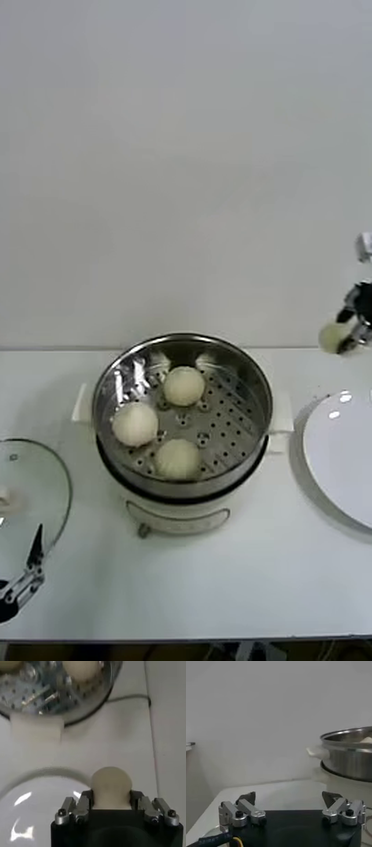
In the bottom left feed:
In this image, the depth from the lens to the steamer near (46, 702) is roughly 14 inches.
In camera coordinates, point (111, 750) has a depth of 19 inches.
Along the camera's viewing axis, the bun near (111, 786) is 9 inches out.
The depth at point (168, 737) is 20 inches.
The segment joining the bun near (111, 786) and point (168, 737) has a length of 15 inches.
